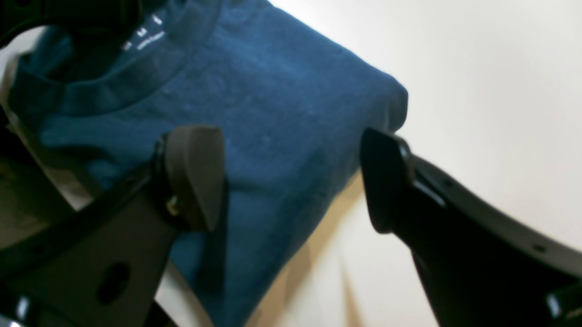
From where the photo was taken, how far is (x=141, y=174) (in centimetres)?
7.6

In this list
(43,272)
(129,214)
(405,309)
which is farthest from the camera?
(405,309)

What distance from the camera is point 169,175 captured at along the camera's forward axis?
0.07 meters

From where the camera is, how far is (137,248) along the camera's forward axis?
0.07 meters

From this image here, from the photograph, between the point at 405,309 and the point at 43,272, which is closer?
the point at 43,272

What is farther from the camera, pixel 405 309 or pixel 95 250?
pixel 405 309

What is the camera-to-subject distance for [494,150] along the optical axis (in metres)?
0.20

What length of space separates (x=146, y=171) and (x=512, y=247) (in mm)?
93

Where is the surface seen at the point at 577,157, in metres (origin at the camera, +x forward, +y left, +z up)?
(0.197, -0.232, 0.005)

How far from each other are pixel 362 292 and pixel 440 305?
111 millimetres

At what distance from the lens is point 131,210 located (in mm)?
65

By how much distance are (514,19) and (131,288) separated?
1.097 feet

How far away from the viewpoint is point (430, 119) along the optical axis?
197mm

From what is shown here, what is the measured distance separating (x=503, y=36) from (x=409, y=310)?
24.4cm

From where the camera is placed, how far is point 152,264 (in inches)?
2.87

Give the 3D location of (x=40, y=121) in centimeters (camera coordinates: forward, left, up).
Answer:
(14.2, 14.6, 2.5)

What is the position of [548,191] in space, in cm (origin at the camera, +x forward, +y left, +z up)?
(19.0, -19.9, -2.2)

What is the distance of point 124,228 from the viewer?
0.206ft

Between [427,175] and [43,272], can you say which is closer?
[43,272]

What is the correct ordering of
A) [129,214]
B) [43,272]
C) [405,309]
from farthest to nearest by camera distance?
[405,309] > [129,214] > [43,272]

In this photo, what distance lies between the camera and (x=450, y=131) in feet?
0.64

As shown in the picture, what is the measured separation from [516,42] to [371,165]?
23.7 cm

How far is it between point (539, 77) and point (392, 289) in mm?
221
